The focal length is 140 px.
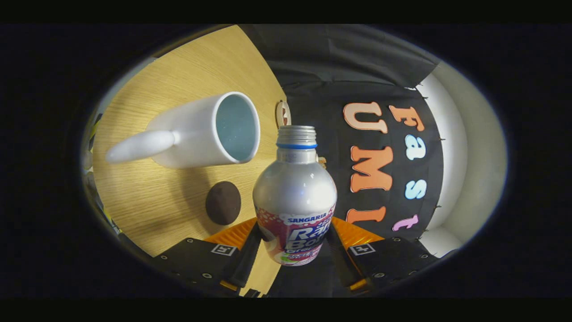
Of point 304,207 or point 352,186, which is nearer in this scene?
point 304,207

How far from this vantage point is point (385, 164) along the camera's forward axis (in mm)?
723

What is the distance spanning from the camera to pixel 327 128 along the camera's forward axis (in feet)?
2.640

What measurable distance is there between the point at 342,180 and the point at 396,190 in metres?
0.384

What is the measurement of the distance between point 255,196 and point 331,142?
2.496 ft

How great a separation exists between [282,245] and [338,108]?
0.888m

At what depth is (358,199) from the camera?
0.759 metres

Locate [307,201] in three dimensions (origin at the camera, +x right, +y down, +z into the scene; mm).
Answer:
(11, 29, 91)

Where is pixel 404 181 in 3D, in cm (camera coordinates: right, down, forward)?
(72.4, 12.9, 68.7)

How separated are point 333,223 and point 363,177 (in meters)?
0.730

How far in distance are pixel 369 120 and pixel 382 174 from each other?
0.378 m

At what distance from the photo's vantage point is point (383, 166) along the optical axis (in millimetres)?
725

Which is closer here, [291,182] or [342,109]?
[291,182]

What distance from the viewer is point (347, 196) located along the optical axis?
0.772 m

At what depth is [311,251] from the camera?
11.7 centimetres

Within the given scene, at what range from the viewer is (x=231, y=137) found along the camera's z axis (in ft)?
0.490

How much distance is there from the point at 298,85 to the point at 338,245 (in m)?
1.003

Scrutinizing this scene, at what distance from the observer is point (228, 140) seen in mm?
149

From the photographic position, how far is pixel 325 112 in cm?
81.0

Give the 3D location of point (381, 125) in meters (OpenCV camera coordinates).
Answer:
(0.573, -0.270, 0.738)

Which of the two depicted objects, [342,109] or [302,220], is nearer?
[302,220]
